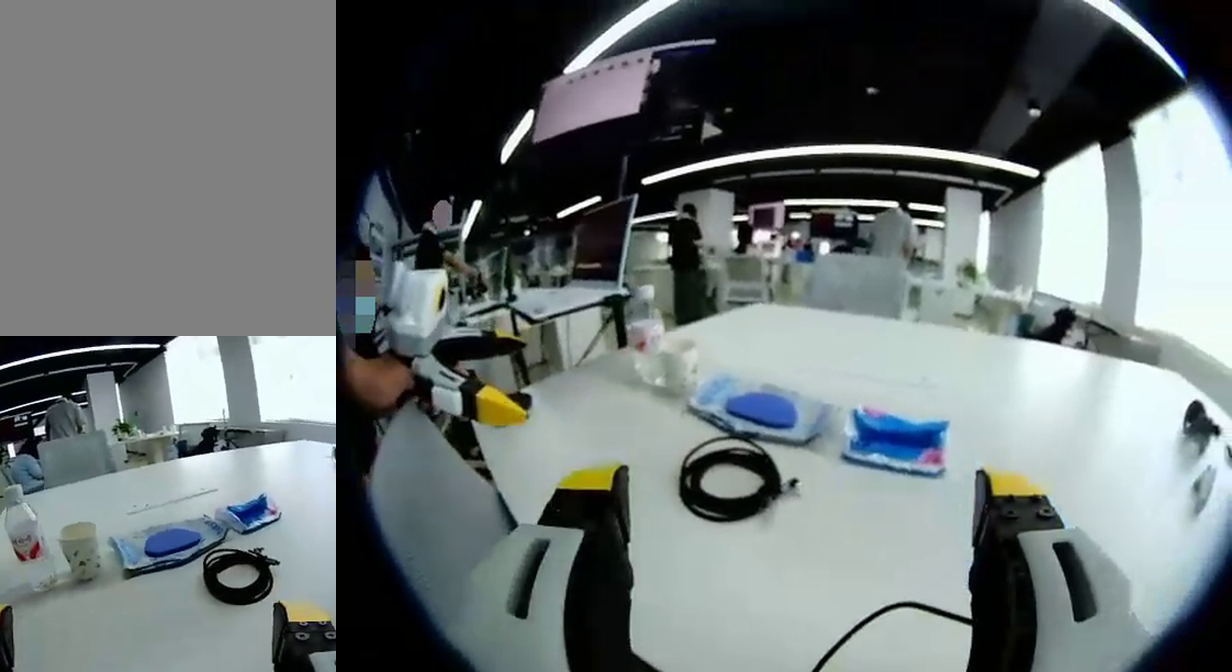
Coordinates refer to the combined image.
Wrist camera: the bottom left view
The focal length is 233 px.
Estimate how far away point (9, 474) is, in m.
2.400
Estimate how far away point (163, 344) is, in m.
3.834
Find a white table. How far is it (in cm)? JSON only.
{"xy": [124, 662], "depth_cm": 21.5}
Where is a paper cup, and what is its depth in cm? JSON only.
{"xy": [79, 550], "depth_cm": 34.6}
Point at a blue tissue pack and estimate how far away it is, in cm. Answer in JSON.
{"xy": [251, 512], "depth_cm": 46.4}
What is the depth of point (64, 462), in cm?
133.9
